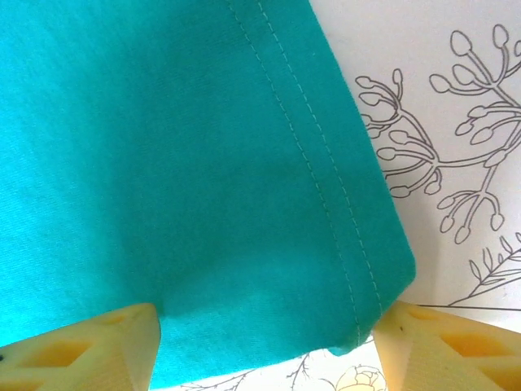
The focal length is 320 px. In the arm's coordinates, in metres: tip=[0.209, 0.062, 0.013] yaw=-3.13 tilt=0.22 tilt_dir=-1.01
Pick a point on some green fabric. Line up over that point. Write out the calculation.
Green fabric: pixel (190, 171)
Spot straight below the gripper: (267, 315)
Error right in the picture ≈ -0.020 m
Error up in the picture ≈ 0.043 m
Picture right, in the arm's axes = (cos(yaw), sin(yaw)) = (cos(-3.13), sin(-3.13)) = (-1.000, -0.012)
Picture up, in the arm's axes = (-sin(yaw), cos(yaw)) = (0.012, -1.000)
Move = error right * picture right + error up * picture up = -0.020 * (-1.000, -0.012) + 0.043 * (0.012, -1.000) = (0.021, -0.043) m
New position = tip + move = (0.209, 0.062) + (0.021, -0.043) = (0.230, 0.019) m
Distance to move = sqrt(0.021^2 + (-0.043)^2) = 0.048 m
Already lined up (within 0.02 m)? 0.048 >= 0.02, so no
